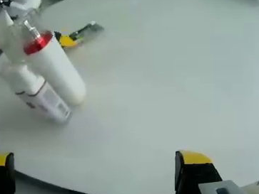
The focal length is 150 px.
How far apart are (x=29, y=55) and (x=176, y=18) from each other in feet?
1.171

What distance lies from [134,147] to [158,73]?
0.129 m

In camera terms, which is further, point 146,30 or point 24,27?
point 146,30

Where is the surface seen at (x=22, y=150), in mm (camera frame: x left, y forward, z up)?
(181, 204, -101)

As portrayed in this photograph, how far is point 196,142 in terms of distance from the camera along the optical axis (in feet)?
0.559

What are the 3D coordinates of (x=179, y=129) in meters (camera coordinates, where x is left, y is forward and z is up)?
(-0.066, 0.186, -0.042)

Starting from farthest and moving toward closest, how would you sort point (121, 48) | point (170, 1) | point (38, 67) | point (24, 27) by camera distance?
point (170, 1), point (121, 48), point (38, 67), point (24, 27)

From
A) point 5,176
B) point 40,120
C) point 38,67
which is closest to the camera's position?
point 5,176

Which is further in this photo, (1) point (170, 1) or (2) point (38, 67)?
(1) point (170, 1)

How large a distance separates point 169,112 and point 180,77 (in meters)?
0.066

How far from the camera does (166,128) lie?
0.191 meters

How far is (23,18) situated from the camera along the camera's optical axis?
127 mm

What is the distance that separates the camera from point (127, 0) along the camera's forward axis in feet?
1.719

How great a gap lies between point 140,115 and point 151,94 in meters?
0.039

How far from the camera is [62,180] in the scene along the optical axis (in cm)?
16.7

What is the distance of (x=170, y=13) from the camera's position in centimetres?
37.2

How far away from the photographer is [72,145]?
7.89 inches

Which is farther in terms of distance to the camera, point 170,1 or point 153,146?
point 170,1

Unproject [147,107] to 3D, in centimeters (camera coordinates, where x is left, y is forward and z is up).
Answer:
(-2.7, 21.6, -1.5)

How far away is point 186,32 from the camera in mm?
303

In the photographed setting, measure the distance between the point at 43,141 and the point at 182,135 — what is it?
0.211 metres

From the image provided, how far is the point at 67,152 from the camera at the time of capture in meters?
0.194

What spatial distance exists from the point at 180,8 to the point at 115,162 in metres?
0.443
